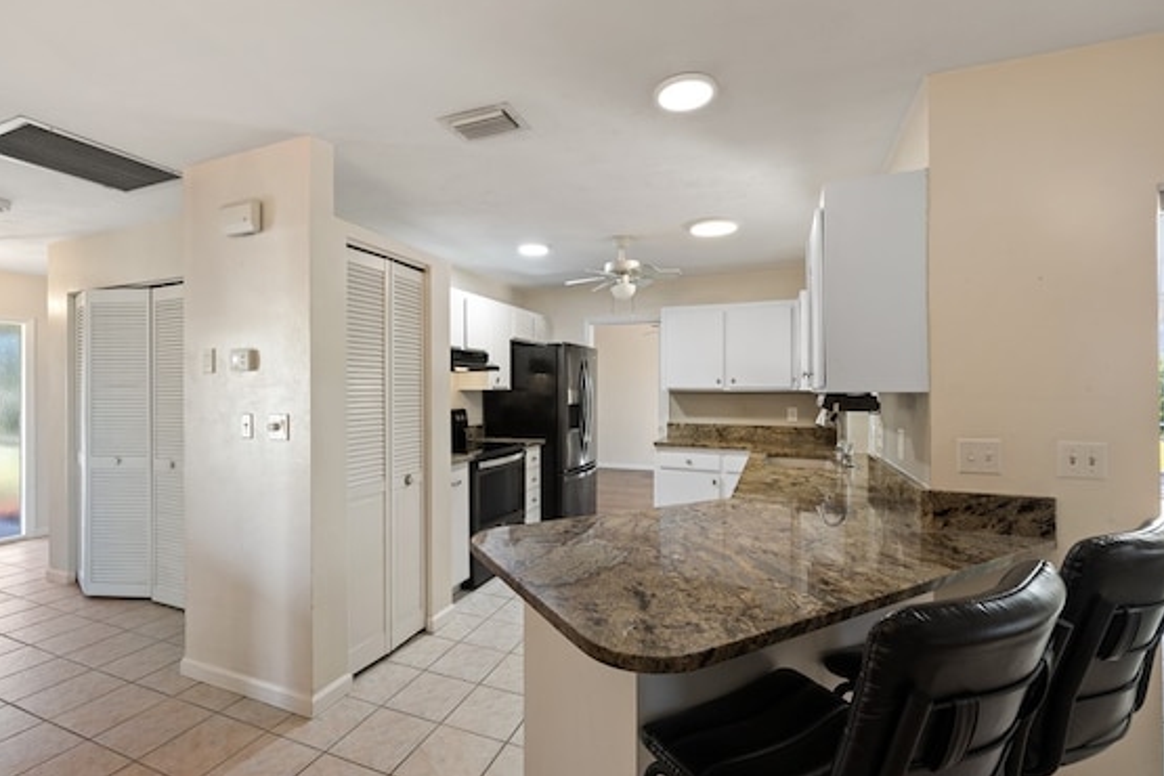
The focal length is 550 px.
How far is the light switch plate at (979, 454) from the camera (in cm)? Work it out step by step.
Opposite edges: (957, 456), (1000, 456)
Physical size ~ 14.0 cm
Size in pixels = 1000 - 957 = 43 px
Depth = focal length * physical size / size in pixels = 550 * 14.0 / 43 = 179.1 cm
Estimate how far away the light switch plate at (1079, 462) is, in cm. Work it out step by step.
Opposite edges: (1057, 460), (1106, 460)
Physical size ~ 14.7 cm
Size in pixels = 1106 - 1057 = 49 px
Depth = focal length * physical size / size in pixels = 550 * 14.7 / 49 = 165.0 cm
